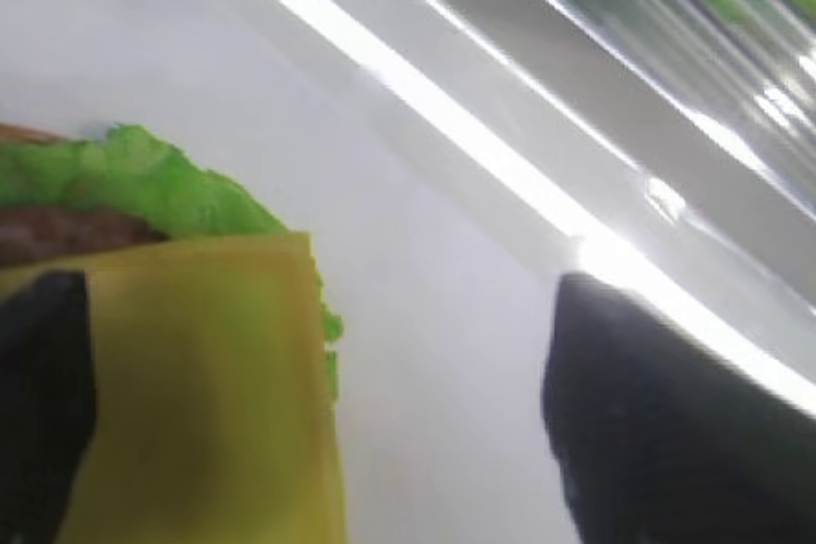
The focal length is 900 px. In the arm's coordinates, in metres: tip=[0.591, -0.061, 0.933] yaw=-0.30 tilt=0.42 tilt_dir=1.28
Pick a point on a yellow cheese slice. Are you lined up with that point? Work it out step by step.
Yellow cheese slice: at (203, 515)
Spot straight below the gripper: (322, 293)
Error right in the picture ~ -0.022 m
Error up in the picture ~ -0.040 m
Picture right, in the arm's axes = (cos(yaw), sin(yaw)) = (cos(-0.30), sin(-0.30)) = (0.955, -0.296)
Picture up, in the arm's axes = (-sin(yaw), cos(yaw)) = (0.296, 0.955)
Move = error right * picture right + error up * picture up = -0.022 * (0.955, -0.296) + (-0.040) * (0.296, 0.955) = (-0.033, -0.032) m
Goal = tip + move = (0.591, -0.061) + (-0.033, -0.032) = (0.558, -0.093) m
Distance to move = sqrt((-0.033)**2 + (-0.032)**2) = 0.046 m
Lined up (within 0.02 m)? 0.046 >= 0.02, so no
